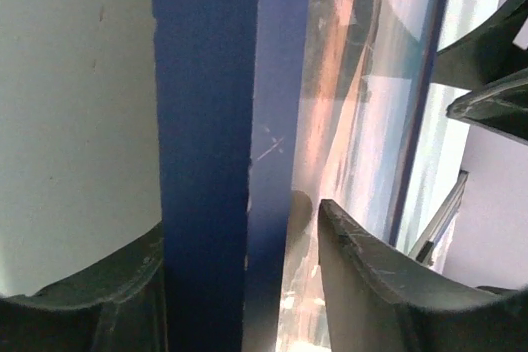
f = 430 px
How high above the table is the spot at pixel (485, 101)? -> Its height is 6.8 centimetres.
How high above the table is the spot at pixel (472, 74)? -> Its height is 4.1 centimetres.
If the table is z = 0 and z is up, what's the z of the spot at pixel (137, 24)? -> Its height is 0.0 centimetres.
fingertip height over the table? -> The tips are 4.1 centimetres up.
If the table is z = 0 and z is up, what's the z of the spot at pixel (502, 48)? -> It's 5.8 centimetres up.
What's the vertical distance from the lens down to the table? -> The camera is at 11.6 centimetres.
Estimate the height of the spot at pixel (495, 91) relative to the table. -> It's 7.3 centimetres up.
